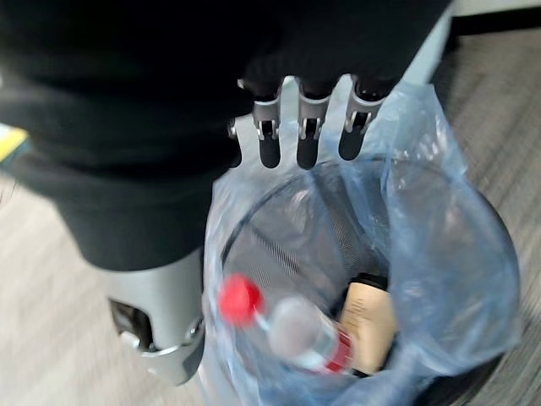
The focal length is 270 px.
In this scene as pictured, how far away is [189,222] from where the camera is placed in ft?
0.327

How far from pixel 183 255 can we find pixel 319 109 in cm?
9.6

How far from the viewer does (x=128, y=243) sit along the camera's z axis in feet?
0.322

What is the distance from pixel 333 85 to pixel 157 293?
115 mm

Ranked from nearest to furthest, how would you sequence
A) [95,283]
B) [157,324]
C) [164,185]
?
[164,185]
[157,324]
[95,283]

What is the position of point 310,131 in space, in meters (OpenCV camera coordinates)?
(0.031, -0.049, 0.157)

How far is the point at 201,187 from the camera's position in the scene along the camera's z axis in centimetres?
7.9

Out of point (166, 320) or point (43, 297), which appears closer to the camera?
point (166, 320)

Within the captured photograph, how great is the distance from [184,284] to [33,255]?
1258mm

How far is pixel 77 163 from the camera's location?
62 millimetres

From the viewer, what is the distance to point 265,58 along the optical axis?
54mm

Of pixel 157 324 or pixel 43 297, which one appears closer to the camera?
pixel 157 324

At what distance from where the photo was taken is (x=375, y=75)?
62 millimetres

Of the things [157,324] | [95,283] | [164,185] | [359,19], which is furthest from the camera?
[95,283]

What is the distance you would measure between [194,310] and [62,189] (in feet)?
0.251

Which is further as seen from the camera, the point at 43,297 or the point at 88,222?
the point at 43,297

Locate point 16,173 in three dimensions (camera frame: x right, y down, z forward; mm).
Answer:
(-60, -10, 66)

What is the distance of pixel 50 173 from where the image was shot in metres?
0.064

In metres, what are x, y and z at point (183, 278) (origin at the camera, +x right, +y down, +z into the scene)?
(-0.031, 0.027, 0.112)

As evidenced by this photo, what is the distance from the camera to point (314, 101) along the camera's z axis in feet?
0.417

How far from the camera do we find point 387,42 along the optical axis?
0.052 meters

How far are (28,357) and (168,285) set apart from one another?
90.7 cm
